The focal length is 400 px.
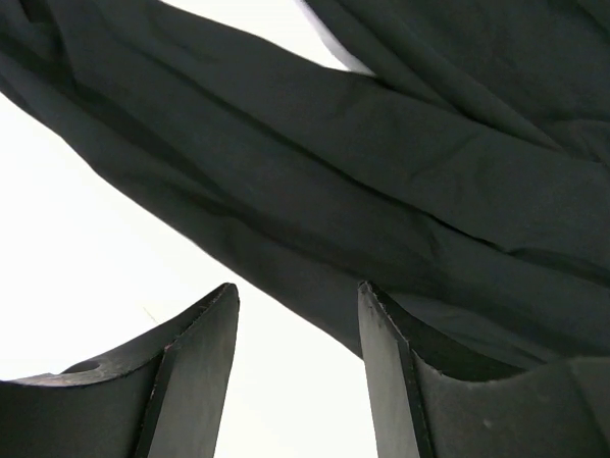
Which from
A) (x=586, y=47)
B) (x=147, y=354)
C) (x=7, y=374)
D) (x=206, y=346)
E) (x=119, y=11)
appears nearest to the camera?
(x=147, y=354)

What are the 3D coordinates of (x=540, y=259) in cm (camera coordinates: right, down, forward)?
(15.5, 2.0, 26.0)

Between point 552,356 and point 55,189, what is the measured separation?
1.256 feet

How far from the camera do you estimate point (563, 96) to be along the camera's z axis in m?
0.246

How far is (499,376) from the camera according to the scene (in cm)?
6.3

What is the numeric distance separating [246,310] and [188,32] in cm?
20.2

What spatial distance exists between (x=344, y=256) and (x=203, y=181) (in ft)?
0.374

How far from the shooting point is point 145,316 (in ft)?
1.040

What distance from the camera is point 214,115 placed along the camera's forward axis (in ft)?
0.947

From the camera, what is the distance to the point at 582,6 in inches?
9.47

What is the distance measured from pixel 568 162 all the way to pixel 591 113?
0.031m

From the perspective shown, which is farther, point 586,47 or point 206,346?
point 586,47

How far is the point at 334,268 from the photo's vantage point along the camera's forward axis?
0.270 meters

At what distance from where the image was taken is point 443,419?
0.053 meters

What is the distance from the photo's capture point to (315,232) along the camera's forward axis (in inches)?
11.20

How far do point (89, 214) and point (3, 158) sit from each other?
8.7 centimetres

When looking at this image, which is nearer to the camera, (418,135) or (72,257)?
(418,135)

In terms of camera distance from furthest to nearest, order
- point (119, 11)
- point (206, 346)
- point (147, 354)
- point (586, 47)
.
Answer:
point (119, 11) → point (586, 47) → point (206, 346) → point (147, 354)

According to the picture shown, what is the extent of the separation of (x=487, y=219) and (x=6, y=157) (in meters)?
0.369

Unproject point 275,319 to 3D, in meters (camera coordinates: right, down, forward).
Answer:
(-0.021, 0.068, 0.299)

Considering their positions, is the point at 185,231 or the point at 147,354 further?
the point at 185,231

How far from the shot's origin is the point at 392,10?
0.842 ft

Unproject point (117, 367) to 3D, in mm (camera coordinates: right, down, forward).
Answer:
(-34, 26, 74)
